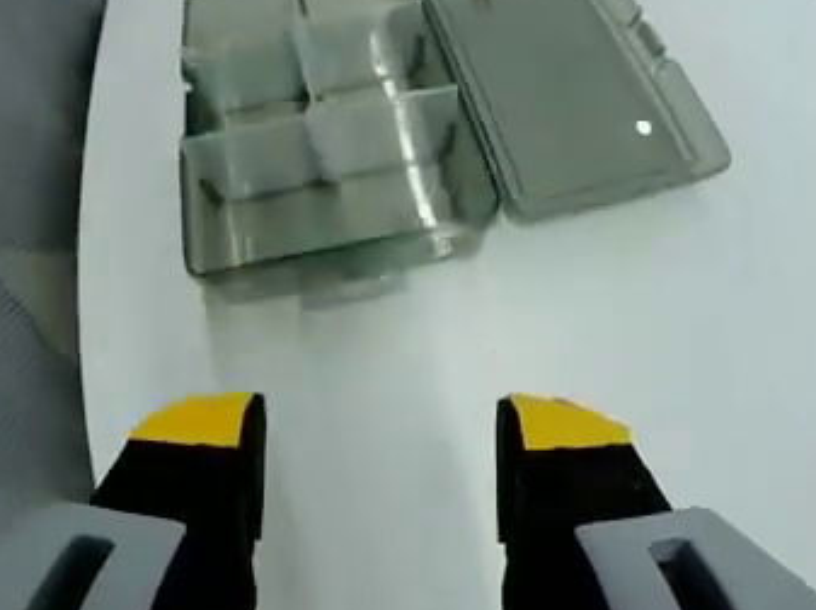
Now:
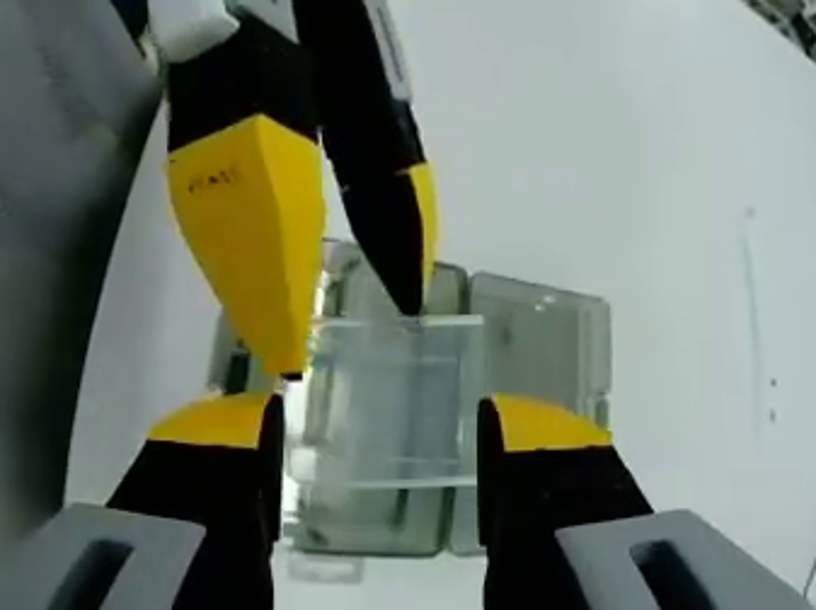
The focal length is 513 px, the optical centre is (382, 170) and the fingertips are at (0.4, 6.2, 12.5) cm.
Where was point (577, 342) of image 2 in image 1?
out of view
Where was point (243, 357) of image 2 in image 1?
[194, 94]
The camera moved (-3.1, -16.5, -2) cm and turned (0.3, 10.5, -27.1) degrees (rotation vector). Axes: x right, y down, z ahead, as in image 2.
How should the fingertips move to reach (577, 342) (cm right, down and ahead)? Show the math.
Match in image 1: out of view, so can't triangulate
Depth ≈ 30.6 cm
Right of the camera ≈ 12.8 cm
Down from the camera ≈ 11.3 cm
Offset = (right, down, depth) - fingertips = (12.8, 11.3, 30.6) - (0.4, 6.2, 12.5) = (12.4, 5.1, 18.1) cm
Would the fingertips close on that exact spot? no
